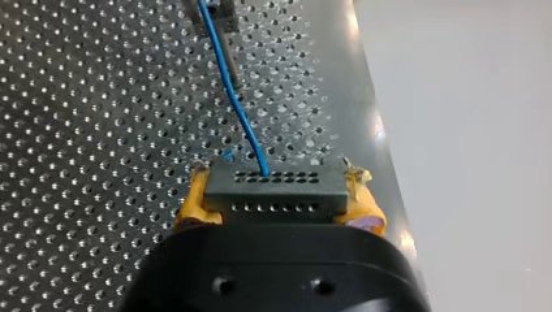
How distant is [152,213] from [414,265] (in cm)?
25.9

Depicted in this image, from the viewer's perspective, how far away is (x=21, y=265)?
0.388m

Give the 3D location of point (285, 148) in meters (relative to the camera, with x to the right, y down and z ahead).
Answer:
(0.008, -0.018, 0.393)

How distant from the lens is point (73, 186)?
39.9 centimetres

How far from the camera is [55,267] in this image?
0.387 metres

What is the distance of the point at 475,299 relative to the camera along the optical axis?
37.8cm

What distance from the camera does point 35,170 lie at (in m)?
0.404

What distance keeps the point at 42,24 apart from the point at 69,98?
94 mm

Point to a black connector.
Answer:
(277, 198)

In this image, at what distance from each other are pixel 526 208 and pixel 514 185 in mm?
25

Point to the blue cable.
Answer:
(236, 105)

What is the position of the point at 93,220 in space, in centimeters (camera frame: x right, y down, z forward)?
(-18.4, 5.3, 39.3)

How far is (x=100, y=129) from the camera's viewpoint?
0.411m

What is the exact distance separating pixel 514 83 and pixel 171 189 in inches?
14.76

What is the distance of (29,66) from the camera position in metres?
0.421

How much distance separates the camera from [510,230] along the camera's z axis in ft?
1.275

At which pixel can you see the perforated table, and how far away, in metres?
(98, 130), 0.408 metres
